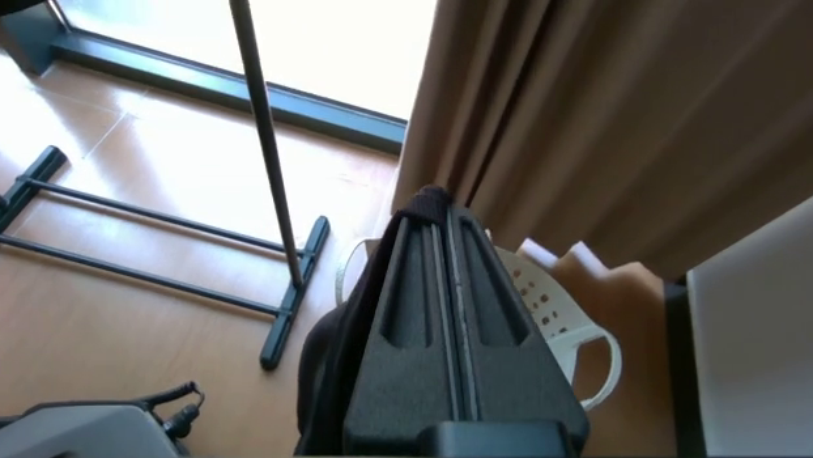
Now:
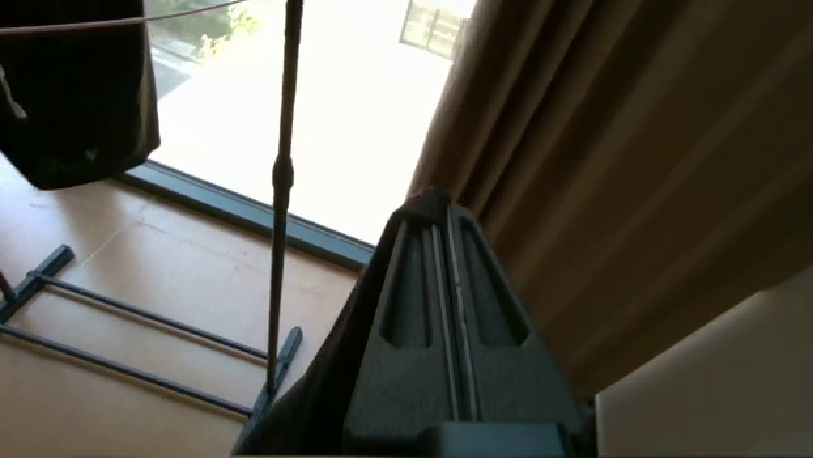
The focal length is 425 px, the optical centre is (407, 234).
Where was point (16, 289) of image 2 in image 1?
[6, 196]
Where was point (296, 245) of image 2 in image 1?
[316, 128]
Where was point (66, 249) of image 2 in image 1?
[54, 150]
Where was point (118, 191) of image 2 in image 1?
[105, 84]
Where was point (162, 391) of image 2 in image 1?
[179, 295]
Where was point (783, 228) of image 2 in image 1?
out of view
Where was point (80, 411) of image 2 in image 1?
[93, 319]
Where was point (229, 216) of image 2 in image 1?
[234, 101]
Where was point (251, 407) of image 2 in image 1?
[278, 306]
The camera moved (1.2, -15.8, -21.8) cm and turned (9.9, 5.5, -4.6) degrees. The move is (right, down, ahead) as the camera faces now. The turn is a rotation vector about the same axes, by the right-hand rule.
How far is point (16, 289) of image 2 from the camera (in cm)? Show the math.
Match in image 1: (6, 196)
Lens distortion: too large to triangulate
Depth: about 115.1 cm
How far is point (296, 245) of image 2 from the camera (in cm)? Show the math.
Match in image 1: (316, 128)
Lens distortion: small
With the camera's turn undone = (316, 128) rotated by (-9.9, -5.5, 4.6) degrees = (282, 193)
Disparity in y = 193 - 245 = -52 px
Pixels from centre = 193 - 234 = -41 px
Depth = (focal length * move down - pixels from centre * move ahead) / disparity = (425 * (-15.8) - (-41) * (-21.8)) / (-52) = (-6715 - 893.8) / (-52) = -7608.8 / (-52) = 146.3 cm
